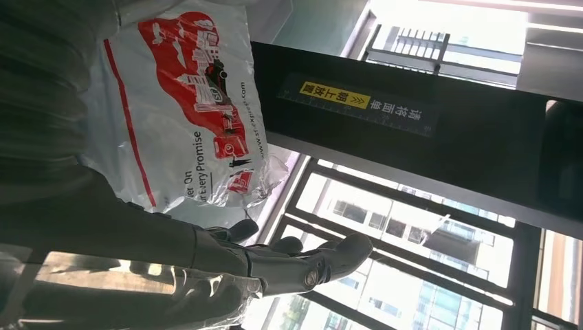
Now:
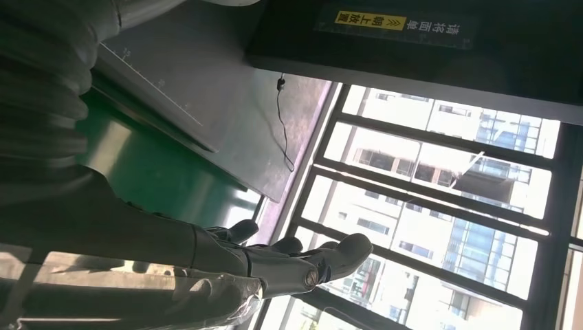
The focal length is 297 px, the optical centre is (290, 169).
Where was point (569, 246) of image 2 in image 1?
[532, 318]
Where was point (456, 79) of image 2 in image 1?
[417, 166]
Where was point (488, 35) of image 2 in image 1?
[449, 125]
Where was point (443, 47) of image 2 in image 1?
[405, 132]
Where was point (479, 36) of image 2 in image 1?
[440, 124]
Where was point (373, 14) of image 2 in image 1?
[338, 89]
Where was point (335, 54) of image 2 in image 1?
[296, 125]
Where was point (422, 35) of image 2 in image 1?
[385, 116]
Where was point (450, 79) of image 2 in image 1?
[411, 165]
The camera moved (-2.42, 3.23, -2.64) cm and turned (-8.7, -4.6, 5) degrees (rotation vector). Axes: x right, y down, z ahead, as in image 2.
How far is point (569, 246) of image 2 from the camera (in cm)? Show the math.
Same point in image 1: (532, 318)
Lens distortion: small
With the camera's turn undone = (532, 318) rotated by (8.7, 4.6, -5) degrees = (569, 251)
Parallax in y = 251 − 246 = 5 px, too small to triangulate
Estimated depth ≈ 196.2 cm
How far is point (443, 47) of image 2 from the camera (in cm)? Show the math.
Same point in image 1: (405, 132)
Lens distortion: small
With the camera's turn undone = (405, 132) rotated by (8.7, 4.6, -5) degrees = (432, 71)
Parallax in y = 71 − 47 = 24 px
Pixels from centre = 71 − 169 = -98 px
Depth = (focal length × move down − pixels from centre × move ahead) / parallax = (297 × 3.23 − (-98) × (-2.64)) / 24 = (959.31 − 258.72) / 24 = 700.59 / 24 = 29.2 cm
